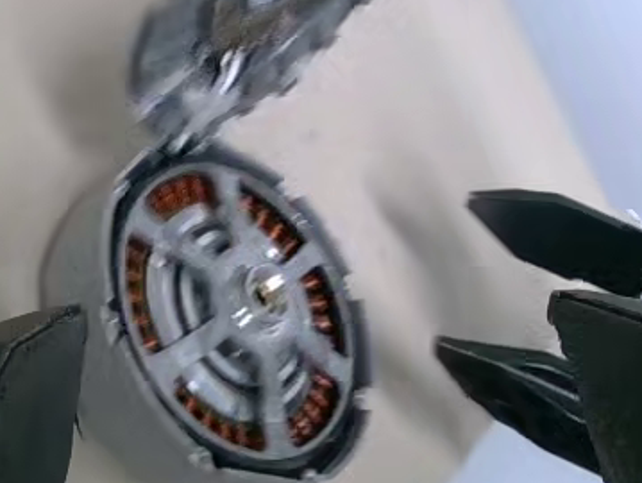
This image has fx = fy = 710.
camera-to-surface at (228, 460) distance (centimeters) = 15.2
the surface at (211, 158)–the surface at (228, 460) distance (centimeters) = 8.0
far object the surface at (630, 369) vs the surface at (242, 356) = surface at (242, 356)
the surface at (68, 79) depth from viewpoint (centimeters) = 18.8
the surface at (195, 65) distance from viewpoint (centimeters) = 15.6
